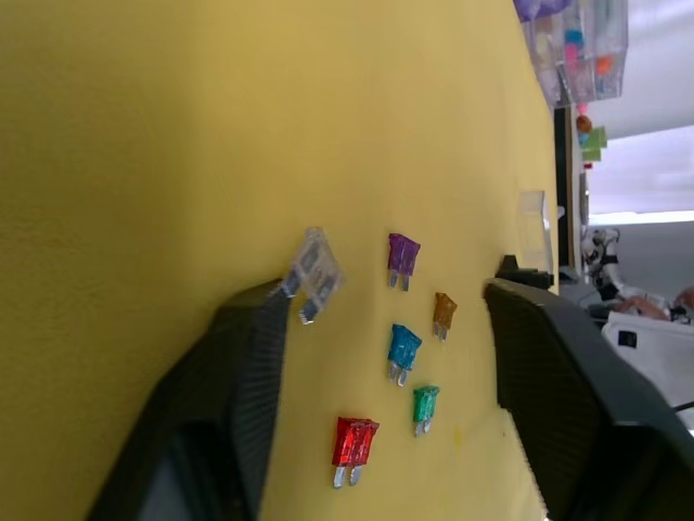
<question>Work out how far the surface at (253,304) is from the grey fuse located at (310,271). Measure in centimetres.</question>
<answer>Approximately 3.0 centimeters.</answer>
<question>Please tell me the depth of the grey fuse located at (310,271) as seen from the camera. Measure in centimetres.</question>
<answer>Approximately 10.3 centimeters.</answer>
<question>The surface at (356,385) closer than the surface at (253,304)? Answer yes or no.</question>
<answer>No.</answer>
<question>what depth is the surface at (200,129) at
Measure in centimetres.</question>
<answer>Approximately 7.8 centimeters.</answer>
